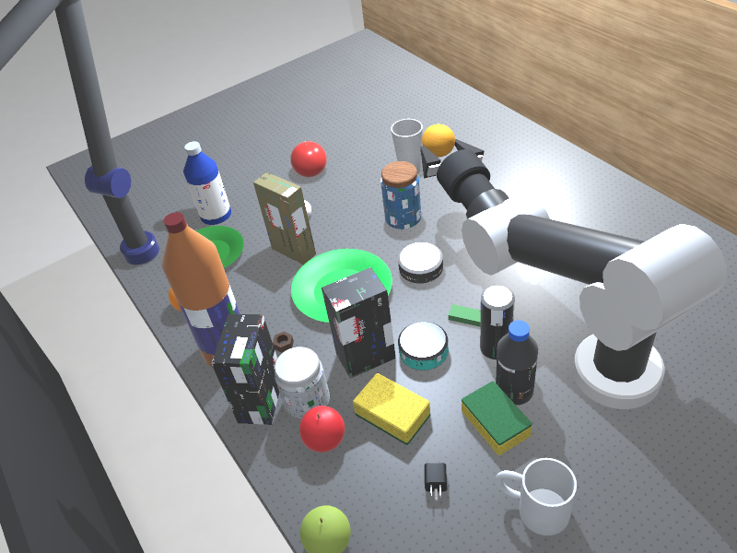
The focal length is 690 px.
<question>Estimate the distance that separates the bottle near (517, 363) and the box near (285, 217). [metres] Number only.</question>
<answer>0.5</answer>
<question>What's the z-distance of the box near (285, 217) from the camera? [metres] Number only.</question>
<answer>1.3</answer>
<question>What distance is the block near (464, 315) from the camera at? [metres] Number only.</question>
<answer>1.2</answer>
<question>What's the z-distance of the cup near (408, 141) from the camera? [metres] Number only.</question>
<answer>1.5</answer>
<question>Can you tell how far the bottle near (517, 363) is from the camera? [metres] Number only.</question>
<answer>1.0</answer>
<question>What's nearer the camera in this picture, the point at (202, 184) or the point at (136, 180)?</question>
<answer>point at (202, 184)</answer>
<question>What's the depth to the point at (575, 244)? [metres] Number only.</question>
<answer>1.0</answer>
